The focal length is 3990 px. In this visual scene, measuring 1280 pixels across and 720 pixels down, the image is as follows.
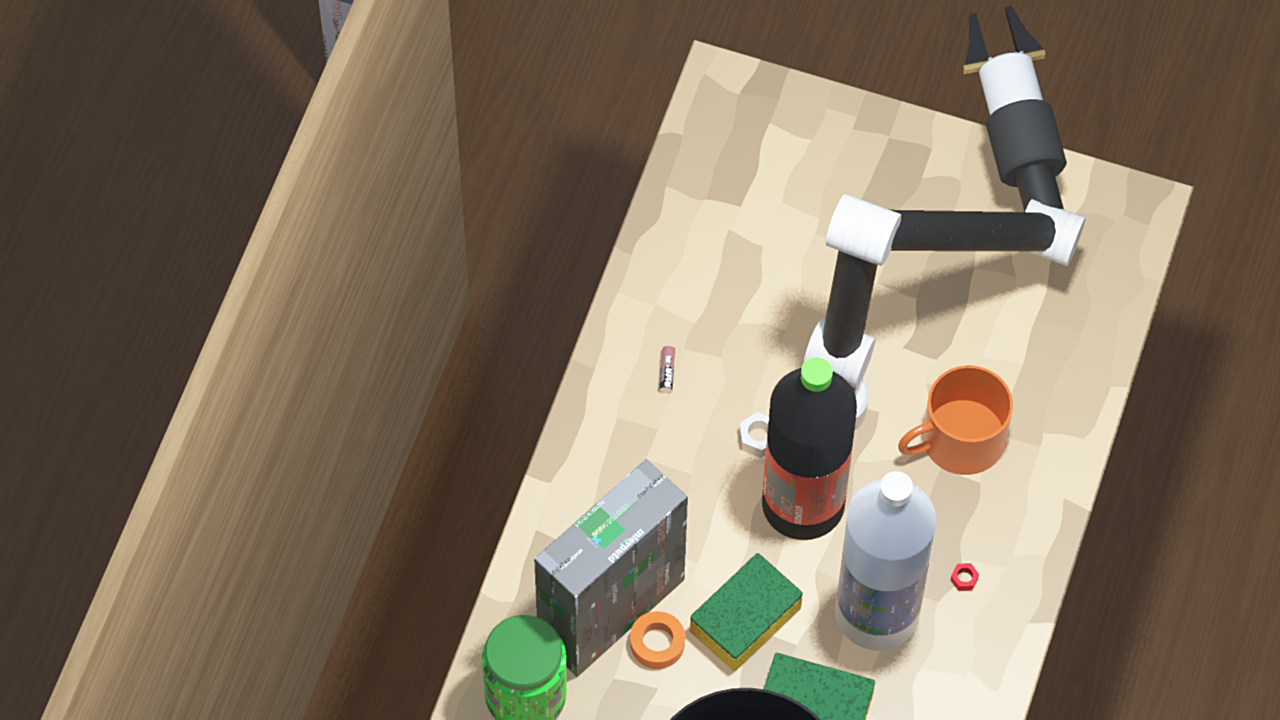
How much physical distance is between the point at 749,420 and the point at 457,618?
948 millimetres

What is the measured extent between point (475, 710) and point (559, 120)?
4.808 ft

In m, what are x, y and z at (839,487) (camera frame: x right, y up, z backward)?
(0.205, -0.131, -4.095)

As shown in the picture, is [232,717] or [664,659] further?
[232,717]

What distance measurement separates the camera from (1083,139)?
538.1 cm

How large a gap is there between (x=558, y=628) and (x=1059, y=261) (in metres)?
0.665

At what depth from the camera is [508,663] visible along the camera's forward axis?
3.985 metres

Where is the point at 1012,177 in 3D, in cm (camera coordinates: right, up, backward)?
(39.5, 19.4, -423.8)

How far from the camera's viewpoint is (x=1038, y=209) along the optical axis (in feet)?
13.764

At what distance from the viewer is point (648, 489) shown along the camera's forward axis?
13.040 feet

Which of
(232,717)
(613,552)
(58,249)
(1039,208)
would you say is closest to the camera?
(613,552)

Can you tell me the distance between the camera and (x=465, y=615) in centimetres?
506.4

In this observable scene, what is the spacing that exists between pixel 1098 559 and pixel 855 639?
1.051 metres

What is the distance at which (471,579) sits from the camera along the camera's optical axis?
5.086 metres

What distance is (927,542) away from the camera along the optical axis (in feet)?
12.876

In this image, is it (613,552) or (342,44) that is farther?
(342,44)

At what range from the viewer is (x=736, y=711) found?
13.216 feet
